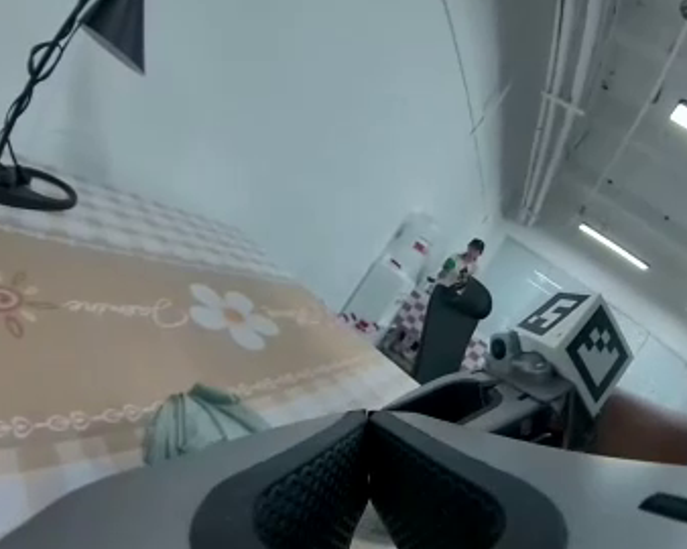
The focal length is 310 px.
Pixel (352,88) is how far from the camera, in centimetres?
The camera is 113.8 cm from pixel (352,88).
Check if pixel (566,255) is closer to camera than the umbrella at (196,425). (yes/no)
no
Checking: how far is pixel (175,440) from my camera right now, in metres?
0.209 m from the camera.
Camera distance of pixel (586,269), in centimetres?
Close to 404.7 cm.
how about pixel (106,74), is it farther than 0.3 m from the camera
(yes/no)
yes
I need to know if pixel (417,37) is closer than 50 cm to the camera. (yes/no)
no
